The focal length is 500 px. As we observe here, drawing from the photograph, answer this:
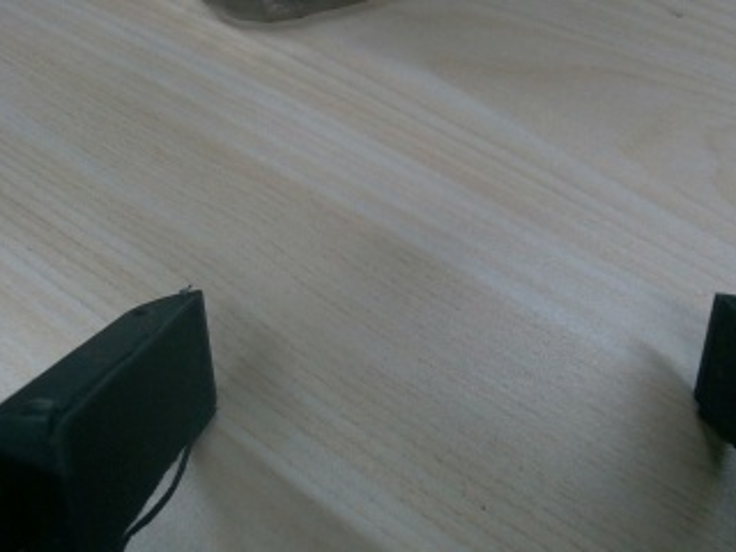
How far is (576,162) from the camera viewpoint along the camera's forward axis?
0.12 meters

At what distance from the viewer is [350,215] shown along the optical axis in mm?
117

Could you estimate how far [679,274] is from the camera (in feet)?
0.34

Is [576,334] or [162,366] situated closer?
[162,366]

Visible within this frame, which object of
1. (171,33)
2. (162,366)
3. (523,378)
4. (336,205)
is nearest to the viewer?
(162,366)

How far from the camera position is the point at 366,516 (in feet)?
0.29

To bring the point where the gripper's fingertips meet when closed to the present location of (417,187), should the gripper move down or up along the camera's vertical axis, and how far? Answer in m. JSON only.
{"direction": "up", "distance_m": 0.028}

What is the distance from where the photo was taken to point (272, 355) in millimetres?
103

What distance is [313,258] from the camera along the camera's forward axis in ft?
0.37

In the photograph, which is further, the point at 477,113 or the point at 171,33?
the point at 171,33

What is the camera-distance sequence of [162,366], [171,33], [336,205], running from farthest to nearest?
[171,33]
[336,205]
[162,366]

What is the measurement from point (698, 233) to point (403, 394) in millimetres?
77

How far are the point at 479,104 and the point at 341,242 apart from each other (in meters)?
0.05

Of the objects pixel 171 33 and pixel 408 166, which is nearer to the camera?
pixel 408 166

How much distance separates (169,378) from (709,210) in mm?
118

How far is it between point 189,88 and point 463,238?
86mm

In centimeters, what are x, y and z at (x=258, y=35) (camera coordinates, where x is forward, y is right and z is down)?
(14.7, -3.1, -7.0)

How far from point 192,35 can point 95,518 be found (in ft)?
0.44

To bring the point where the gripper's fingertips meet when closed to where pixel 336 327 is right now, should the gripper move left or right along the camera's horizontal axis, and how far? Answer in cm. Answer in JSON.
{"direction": "left", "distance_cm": 2.4}

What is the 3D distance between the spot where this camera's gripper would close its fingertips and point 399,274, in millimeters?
13

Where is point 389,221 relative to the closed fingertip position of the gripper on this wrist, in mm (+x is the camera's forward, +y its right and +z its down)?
(4, -13, -19)

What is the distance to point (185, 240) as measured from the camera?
11.7 centimetres

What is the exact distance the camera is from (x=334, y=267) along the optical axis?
0.11 metres

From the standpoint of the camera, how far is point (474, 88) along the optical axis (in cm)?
13.3

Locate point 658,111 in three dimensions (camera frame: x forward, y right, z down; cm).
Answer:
(12.5, 7.7, -4.3)

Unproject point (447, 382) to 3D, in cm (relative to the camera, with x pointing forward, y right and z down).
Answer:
(9.8, 1.6, 2.1)
